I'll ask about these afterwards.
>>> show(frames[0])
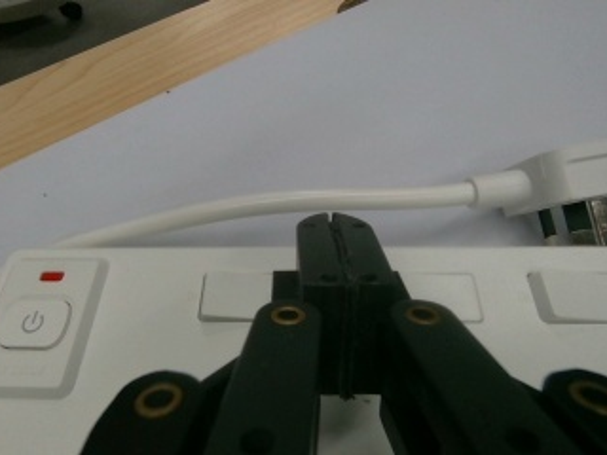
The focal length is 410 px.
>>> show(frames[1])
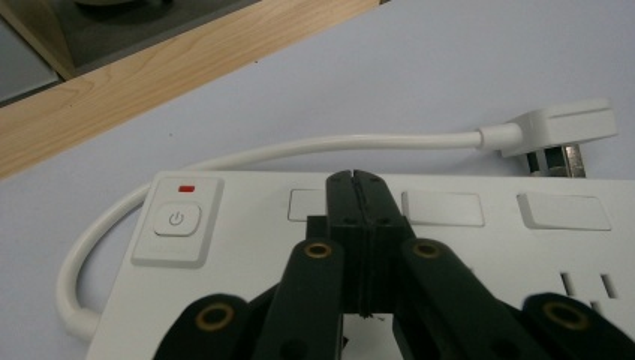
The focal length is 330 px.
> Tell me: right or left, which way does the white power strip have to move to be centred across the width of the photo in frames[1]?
left
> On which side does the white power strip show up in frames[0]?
left
